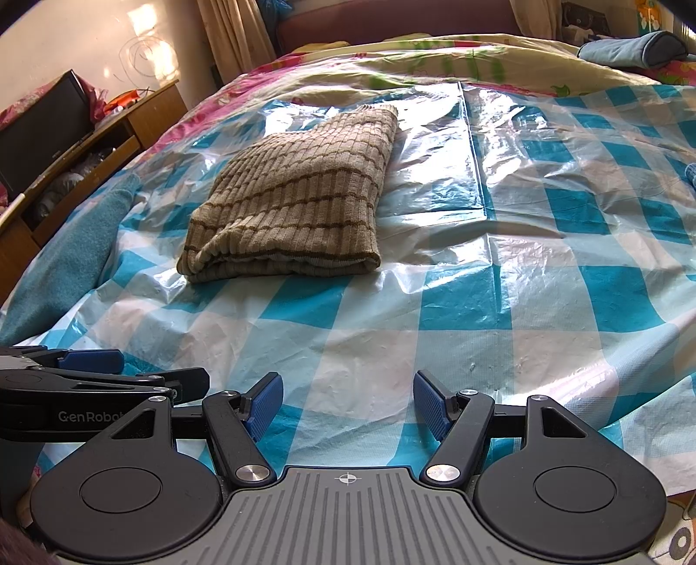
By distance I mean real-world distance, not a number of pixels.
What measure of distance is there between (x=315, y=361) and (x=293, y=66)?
4.065 feet

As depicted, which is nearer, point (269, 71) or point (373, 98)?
point (373, 98)

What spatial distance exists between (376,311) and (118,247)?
33.0 cm

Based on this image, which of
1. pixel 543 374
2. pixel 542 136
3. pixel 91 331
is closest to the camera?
pixel 543 374

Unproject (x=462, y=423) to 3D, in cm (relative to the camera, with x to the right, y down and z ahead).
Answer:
(2.8, 3.1, 7.5)

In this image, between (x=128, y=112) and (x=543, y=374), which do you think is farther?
(x=128, y=112)

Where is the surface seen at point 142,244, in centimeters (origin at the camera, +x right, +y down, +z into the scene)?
(-25.9, -7.0, 34.1)

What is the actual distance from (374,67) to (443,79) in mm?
204

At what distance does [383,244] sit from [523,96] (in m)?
0.42

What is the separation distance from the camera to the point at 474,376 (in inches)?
6.21

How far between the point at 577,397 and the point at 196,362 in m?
0.23

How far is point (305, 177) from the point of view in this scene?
26.9cm

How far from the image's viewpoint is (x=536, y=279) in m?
0.19

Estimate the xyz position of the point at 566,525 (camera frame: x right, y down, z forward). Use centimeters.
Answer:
(3.7, 3.9, 3.6)

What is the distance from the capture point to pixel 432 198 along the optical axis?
27.4 cm

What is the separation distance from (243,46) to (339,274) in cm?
232.0

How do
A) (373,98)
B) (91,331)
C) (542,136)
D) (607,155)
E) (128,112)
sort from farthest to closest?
(128,112) > (373,98) > (542,136) > (607,155) > (91,331)

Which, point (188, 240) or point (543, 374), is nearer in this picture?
point (543, 374)

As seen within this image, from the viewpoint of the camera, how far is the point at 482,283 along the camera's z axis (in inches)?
7.73

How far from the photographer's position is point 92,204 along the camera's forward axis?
23.26 inches

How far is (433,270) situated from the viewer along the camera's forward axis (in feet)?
0.72

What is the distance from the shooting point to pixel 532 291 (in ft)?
0.59

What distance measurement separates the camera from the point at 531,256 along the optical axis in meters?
0.20
